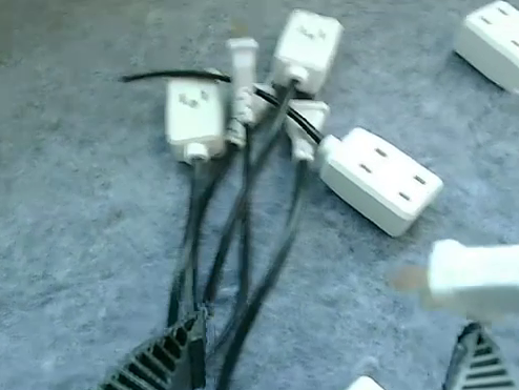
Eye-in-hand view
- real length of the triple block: 5 cm
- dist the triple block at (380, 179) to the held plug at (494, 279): 12 cm
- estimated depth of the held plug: 9 cm
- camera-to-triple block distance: 21 cm
